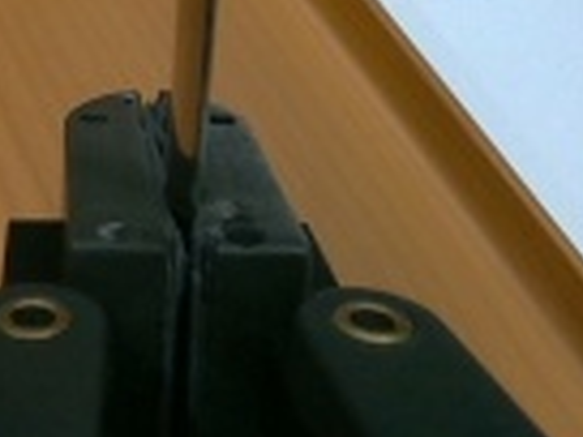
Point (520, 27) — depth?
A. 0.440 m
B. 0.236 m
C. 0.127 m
B
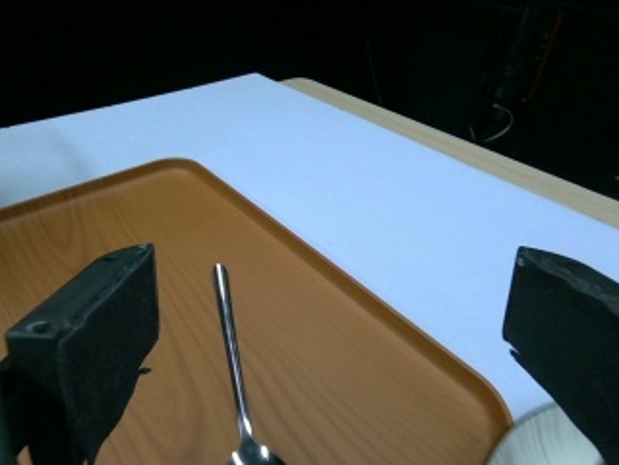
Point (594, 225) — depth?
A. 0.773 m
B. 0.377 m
B
